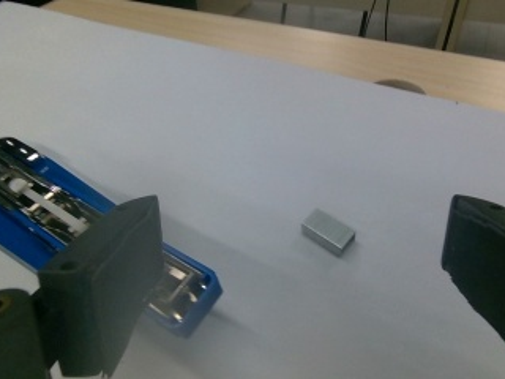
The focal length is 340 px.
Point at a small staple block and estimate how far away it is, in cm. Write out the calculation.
Pixel: (322, 228)
Edge pixels: (307, 218), (347, 244)
Size in the image = √((347 − 307)² + (244 − 218)²) = 48 px
True size ≈ 2.4 cm
Distance = focal length × true size / size in the image = 340 × 2.4 / 48 = 17.0 cm
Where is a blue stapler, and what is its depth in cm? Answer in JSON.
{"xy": [11, 193], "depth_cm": 17.5}
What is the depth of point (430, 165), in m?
0.195
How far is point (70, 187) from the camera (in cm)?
20.4
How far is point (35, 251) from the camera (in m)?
0.174
